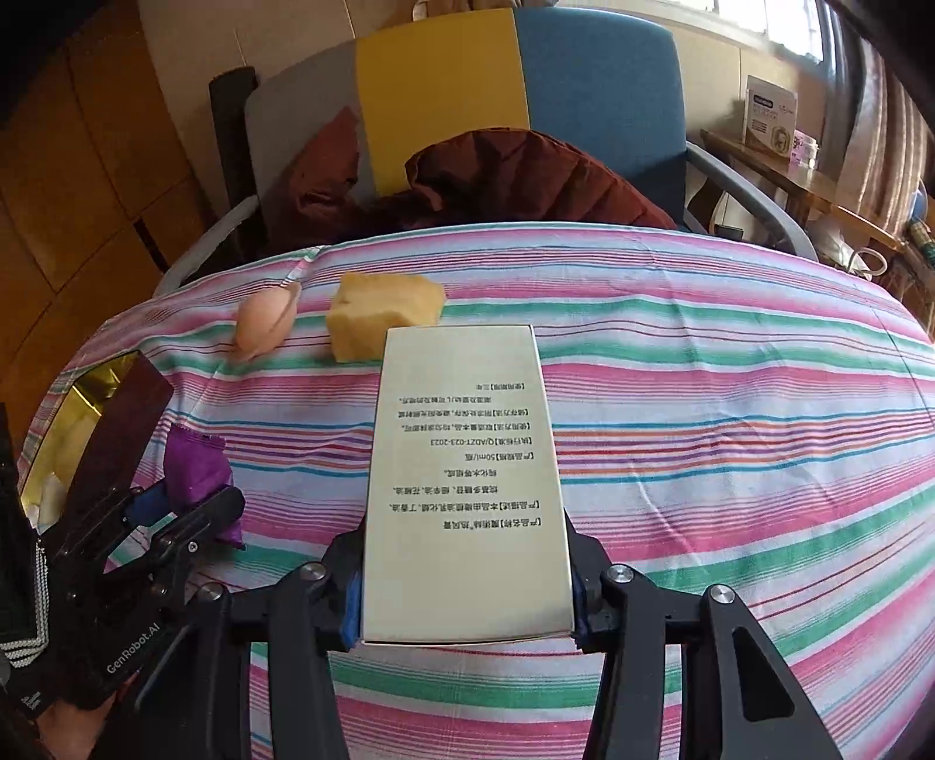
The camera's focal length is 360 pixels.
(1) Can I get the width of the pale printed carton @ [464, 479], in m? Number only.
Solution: 0.050
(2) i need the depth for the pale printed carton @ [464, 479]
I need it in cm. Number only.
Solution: 9.0
